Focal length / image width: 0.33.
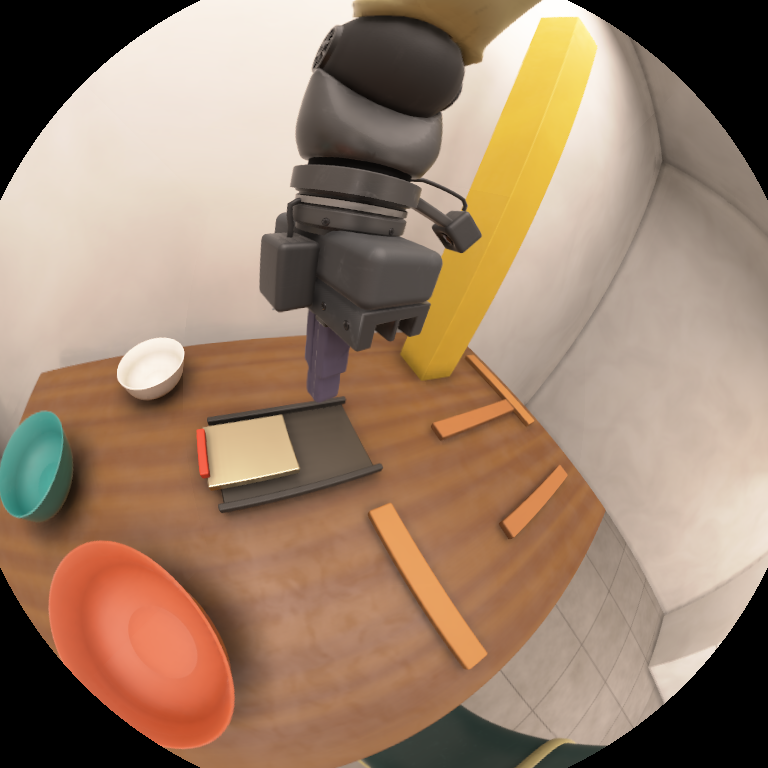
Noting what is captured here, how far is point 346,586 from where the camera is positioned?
0.629 ft

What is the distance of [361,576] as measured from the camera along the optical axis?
0.668 feet

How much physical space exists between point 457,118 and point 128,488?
0.766 metres

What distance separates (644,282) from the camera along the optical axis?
101.7 cm

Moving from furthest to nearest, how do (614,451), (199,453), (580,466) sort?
(580,466), (614,451), (199,453)

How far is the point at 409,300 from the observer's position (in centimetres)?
11.5

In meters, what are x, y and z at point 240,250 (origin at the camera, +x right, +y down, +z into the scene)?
(-0.235, -0.218, 0.334)

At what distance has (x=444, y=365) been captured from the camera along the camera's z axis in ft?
1.544

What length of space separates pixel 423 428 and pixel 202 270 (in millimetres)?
445

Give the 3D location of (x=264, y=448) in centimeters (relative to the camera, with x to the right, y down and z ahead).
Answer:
(-12.8, 6.9, 24.8)

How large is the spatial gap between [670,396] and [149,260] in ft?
8.079

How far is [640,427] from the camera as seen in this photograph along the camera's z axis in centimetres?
117.7

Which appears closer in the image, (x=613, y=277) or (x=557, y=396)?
(x=613, y=277)

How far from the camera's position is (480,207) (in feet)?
0.973

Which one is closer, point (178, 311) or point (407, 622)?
point (407, 622)

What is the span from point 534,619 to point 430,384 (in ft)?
1.396

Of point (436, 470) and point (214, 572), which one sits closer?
point (214, 572)

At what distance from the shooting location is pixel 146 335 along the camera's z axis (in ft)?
1.062

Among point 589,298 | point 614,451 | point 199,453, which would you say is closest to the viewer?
point 199,453

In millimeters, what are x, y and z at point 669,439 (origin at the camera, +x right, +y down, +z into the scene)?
(2015, 392, 959)

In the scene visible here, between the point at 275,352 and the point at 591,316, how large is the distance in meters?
2.090

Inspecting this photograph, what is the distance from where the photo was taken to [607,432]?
141.9cm

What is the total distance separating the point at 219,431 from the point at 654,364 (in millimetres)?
2221
